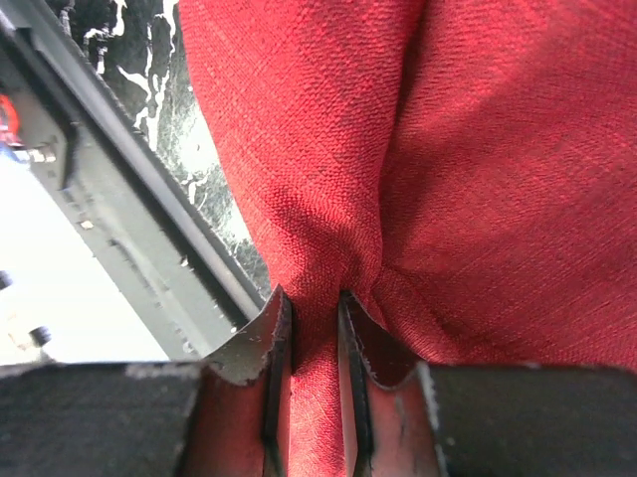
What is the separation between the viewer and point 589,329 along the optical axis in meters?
0.102

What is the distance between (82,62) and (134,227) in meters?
0.097

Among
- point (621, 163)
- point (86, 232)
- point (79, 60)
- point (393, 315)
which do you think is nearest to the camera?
point (621, 163)

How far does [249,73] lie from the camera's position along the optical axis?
0.292ft

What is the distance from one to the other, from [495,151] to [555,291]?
0.136 feet

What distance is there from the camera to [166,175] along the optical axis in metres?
0.206

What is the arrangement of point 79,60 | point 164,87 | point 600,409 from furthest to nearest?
1. point 79,60
2. point 164,87
3. point 600,409

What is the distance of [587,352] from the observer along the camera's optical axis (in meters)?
0.104

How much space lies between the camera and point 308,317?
112 millimetres

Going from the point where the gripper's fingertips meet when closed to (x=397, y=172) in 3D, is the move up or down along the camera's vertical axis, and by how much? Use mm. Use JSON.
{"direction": "up", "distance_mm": 39}

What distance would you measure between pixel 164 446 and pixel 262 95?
0.250 ft

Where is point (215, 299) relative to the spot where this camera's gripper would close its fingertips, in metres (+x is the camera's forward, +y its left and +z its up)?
(0.081, 0.062, -0.014)

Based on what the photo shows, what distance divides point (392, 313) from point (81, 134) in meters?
0.225

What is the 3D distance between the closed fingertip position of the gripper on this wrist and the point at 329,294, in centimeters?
3.9

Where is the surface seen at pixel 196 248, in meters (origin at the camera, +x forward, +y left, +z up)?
(0.224, 0.072, -0.004)

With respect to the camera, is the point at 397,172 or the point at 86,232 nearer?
the point at 397,172

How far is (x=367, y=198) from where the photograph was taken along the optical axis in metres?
0.099

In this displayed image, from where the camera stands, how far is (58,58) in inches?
8.69

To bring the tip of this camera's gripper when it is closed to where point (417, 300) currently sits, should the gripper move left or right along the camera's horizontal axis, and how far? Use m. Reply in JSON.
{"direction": "right", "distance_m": 0.032}

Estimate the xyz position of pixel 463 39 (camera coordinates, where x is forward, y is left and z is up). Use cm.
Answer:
(8.6, -3.1, 4.6)

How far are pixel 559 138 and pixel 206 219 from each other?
160 millimetres

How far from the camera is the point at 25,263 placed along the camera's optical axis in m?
0.481

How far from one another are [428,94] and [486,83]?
0.013m

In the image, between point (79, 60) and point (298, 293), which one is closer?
point (298, 293)

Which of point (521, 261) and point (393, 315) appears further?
point (393, 315)

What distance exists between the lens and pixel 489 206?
0.332 ft

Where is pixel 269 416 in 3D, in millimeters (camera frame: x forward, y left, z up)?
(71, 10, -32)
